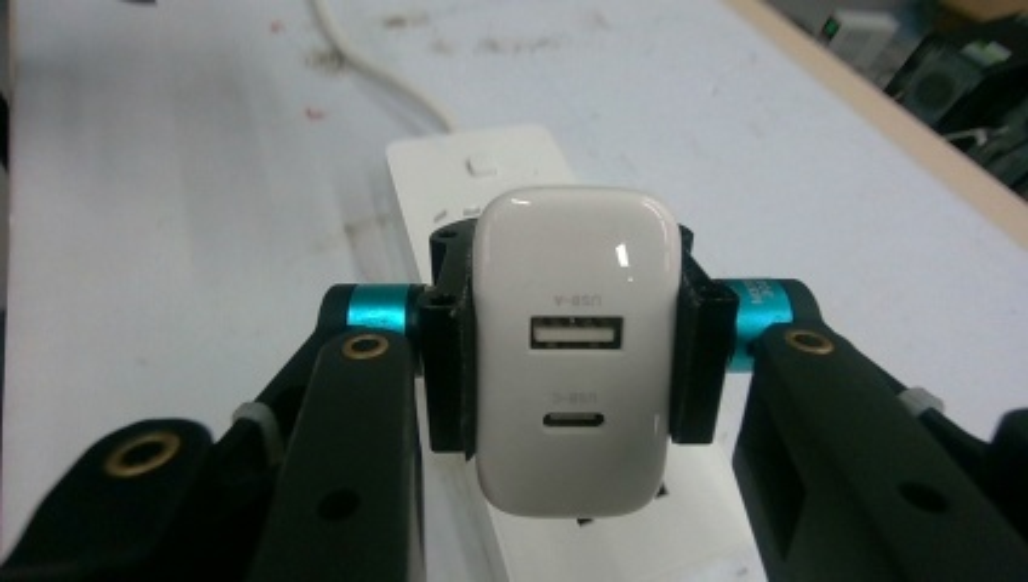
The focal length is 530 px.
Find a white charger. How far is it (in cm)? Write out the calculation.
Position in the image: (575, 267)
Edges: (577, 187), (577, 515)
Apparent size = 515 - 187 = 328 px
Physical size ≈ 6.0 cm
Depth = focal length × physical size / apparent size = 530 × 6.0 / 328 = 9.7 cm
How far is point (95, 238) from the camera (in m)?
0.243
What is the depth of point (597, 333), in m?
0.090
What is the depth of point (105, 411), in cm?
19.9
